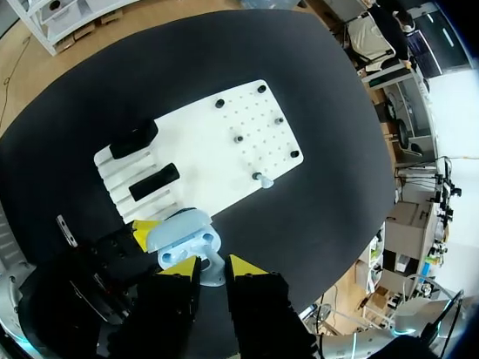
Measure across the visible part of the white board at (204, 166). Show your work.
Physical size ≈ 15.8 cm
Endpoints: (173, 111), (227, 207)
Size in the image = sqrt((227 - 173)^2 + (207 - 111)^2) = 110 px
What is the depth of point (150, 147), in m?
0.233
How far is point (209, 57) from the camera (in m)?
0.249
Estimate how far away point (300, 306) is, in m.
0.332
